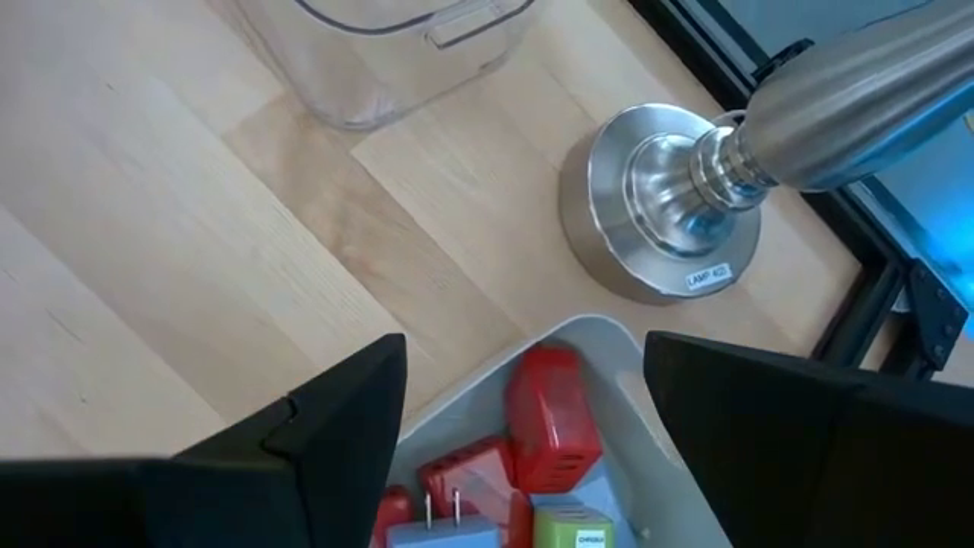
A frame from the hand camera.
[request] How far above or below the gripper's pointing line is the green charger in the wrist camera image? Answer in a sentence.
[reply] The TCP, moving up or down in the tool frame to center on the green charger, needs to go 4.9 inches down.
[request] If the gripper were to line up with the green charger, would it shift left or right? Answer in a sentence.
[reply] In this image, the green charger sits on the gripper's right.
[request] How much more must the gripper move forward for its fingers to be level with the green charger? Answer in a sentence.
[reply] Only counting the approach direction, the green charger is forward of the fingertip plane by 2.6 inches.
